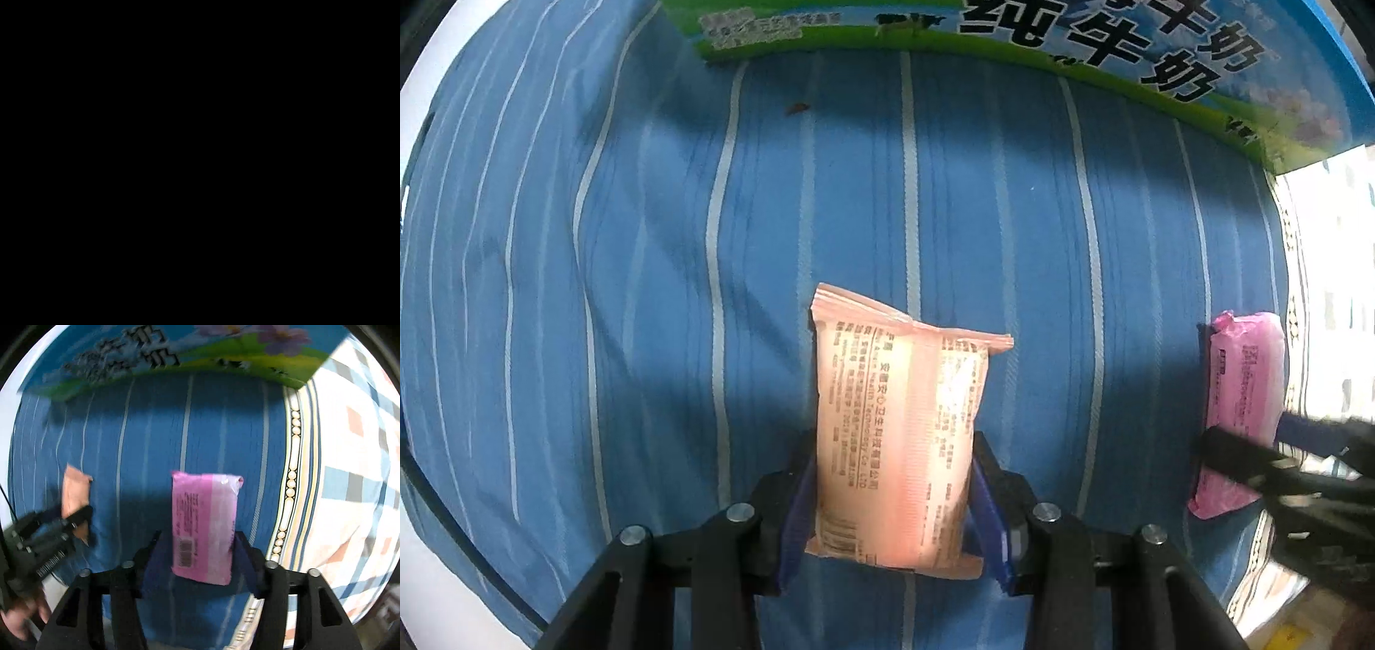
Operator: What's the depth of the spot at column 232, row 541 in this frame in millimeters? Roughly is fine. Leave out the unit.
Robot: 106
Operator: Depth of the spot at column 150, row 558 from the viewer in millimeters? Roughly is fine. Leave out the unit.
Robot: 85
Operator: Is the spot at column 227, row 550 more remote from the camera than the spot at column 247, row 559? Return a boolean.
Robot: true
Operator: The spot at column 141, row 554 or the spot at column 289, row 573, farther from camera?
Robot: spot at column 141, row 554
Operator: What's the distance from my viewpoint to the spot at column 129, row 564 in millimeters? Roughly is fine. Leave out the unit.
Robot: 76
